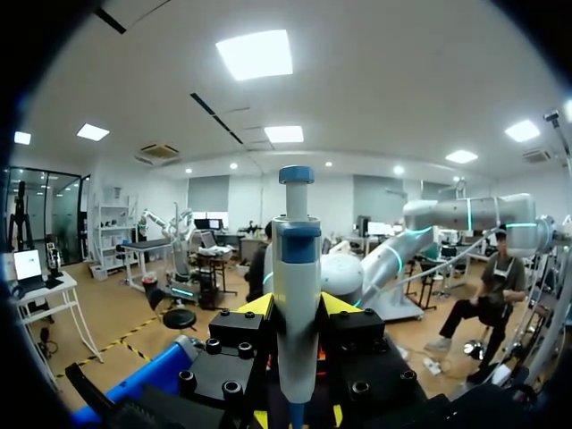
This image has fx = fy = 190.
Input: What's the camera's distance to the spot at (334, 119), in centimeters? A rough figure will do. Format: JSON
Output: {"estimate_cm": 239}
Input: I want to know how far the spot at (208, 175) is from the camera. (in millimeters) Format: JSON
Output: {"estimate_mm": 5432}
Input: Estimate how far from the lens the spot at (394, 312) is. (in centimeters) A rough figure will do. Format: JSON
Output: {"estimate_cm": 192}
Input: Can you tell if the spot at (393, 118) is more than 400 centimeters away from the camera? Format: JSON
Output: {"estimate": false}
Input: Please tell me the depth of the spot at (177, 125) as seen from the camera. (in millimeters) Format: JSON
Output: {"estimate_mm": 2203}
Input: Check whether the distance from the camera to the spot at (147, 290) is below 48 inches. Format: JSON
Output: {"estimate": false}
